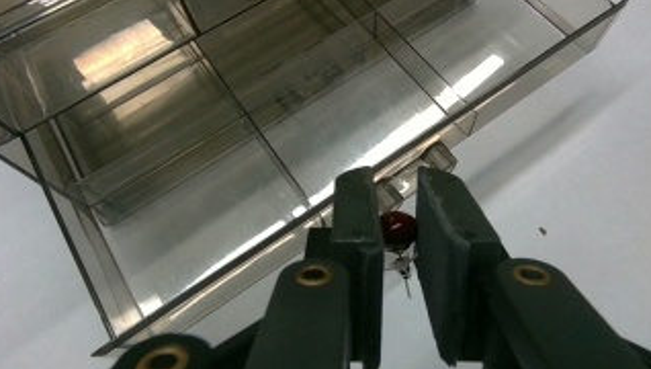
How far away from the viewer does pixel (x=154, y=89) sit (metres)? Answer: 0.260
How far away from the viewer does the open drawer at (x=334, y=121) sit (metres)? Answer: 0.235
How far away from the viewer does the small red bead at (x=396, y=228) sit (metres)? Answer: 0.107
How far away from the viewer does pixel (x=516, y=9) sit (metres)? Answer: 0.255
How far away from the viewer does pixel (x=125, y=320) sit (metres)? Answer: 0.151
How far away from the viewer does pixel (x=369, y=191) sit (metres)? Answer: 0.097
